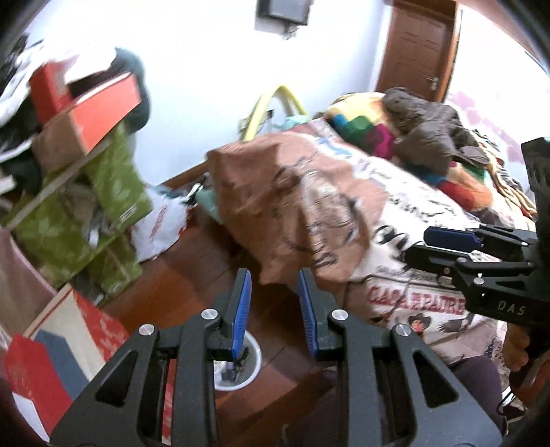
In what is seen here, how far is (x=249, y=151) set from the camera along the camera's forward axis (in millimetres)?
485

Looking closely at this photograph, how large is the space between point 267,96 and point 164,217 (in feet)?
3.10

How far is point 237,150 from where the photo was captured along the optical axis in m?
0.49

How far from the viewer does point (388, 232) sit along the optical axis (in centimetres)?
39.4

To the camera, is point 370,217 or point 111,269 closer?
point 370,217

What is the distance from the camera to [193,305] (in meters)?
0.70

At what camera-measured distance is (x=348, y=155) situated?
0.55 meters

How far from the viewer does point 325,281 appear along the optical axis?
41.8cm

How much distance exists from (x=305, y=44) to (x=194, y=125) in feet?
3.39

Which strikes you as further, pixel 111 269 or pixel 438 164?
pixel 111 269

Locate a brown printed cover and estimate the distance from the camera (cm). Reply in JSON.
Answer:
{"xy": [309, 210], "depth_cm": 40.5}

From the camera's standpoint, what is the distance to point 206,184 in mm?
1142

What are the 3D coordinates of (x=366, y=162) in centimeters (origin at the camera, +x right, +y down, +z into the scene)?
(26.8, -17.5, 56.7)

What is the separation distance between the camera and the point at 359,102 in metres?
0.81

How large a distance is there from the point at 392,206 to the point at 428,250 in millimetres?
369

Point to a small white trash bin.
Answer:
[243, 375]

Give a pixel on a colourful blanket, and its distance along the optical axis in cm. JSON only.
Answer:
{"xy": [361, 132], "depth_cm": 76.9}

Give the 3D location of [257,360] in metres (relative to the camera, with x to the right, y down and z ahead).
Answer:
(-0.046, 0.352, 0.449)

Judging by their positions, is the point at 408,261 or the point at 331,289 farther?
the point at 331,289

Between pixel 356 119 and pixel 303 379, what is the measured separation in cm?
102.4
